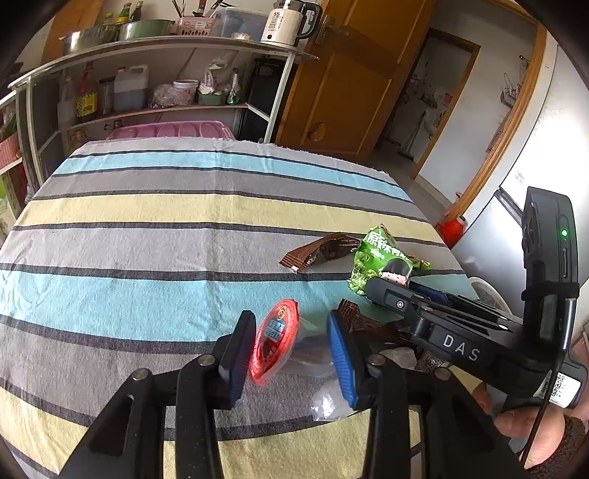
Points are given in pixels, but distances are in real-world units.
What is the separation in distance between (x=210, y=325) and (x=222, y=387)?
0.068 meters

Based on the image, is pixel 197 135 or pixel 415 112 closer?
pixel 197 135

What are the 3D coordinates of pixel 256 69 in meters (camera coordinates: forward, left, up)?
(0.965, 0.198, 0.925)

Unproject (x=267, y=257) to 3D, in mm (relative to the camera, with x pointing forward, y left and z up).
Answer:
(178, 21, -14)

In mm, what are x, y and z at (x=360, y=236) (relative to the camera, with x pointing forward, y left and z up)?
(237, -71, 4)

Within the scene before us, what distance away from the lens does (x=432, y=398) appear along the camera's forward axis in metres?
0.051

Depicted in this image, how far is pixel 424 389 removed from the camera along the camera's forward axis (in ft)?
0.183

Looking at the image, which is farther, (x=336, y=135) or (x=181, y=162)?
(x=336, y=135)

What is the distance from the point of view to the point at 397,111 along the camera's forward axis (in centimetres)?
257.5

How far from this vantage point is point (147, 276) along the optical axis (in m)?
0.132

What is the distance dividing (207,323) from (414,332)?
118mm

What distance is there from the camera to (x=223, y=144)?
30.4cm

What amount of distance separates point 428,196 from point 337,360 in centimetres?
253.8

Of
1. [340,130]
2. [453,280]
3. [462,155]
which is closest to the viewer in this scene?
[453,280]

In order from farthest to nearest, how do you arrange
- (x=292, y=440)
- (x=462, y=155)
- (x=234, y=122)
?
1. (x=462, y=155)
2. (x=234, y=122)
3. (x=292, y=440)

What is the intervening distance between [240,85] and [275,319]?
1195 mm

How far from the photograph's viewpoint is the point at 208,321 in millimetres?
125

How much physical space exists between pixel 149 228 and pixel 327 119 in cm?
120.8

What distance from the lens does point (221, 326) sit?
0.413ft

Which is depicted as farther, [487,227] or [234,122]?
[234,122]

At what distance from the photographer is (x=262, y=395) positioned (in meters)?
0.103

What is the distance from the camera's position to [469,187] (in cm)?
97.6

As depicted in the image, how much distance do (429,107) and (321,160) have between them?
148.05 inches
